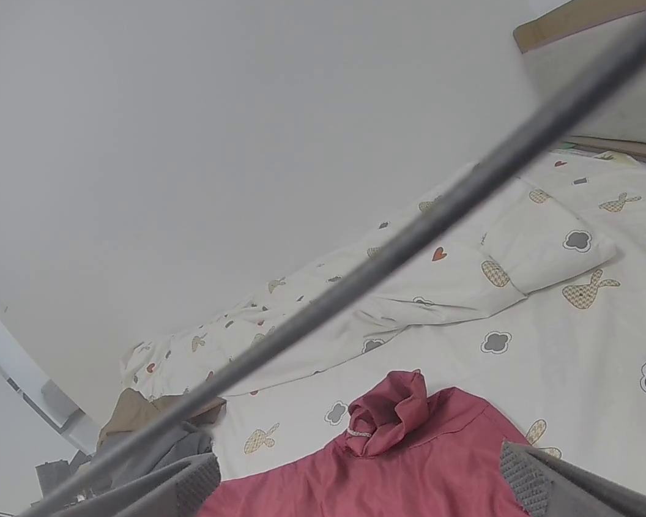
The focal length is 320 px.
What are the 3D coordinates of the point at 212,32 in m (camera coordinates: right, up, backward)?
(-0.370, 0.735, -0.908)

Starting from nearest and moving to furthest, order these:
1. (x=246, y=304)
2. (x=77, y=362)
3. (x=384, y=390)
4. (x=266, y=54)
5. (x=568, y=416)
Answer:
(x=568, y=416), (x=384, y=390), (x=266, y=54), (x=246, y=304), (x=77, y=362)

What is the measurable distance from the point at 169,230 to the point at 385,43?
990 millimetres

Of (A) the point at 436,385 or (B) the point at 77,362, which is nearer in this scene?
(A) the point at 436,385

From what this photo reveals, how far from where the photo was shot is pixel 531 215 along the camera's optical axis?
0.512 m

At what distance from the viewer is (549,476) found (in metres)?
0.055

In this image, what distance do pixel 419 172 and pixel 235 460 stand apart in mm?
961

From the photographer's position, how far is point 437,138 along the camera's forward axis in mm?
976

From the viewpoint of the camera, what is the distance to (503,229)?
54.1cm

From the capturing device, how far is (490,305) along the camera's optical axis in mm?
450

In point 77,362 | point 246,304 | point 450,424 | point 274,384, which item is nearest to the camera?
point 450,424

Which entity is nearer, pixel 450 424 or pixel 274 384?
pixel 450 424

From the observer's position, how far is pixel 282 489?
0.380 metres

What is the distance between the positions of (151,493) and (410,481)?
334 mm

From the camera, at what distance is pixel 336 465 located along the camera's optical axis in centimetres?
36.4

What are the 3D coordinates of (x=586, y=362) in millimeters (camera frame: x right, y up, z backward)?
(310, -116, -283)

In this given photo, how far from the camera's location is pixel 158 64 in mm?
948

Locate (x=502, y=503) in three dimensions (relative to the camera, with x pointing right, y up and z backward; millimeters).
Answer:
(167, -230, -215)

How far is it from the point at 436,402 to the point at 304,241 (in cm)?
81.7

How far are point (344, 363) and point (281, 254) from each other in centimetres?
61.3

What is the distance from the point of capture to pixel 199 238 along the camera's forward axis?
3.824 ft

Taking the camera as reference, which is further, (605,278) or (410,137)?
(410,137)

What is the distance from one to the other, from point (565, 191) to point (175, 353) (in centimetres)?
132.8
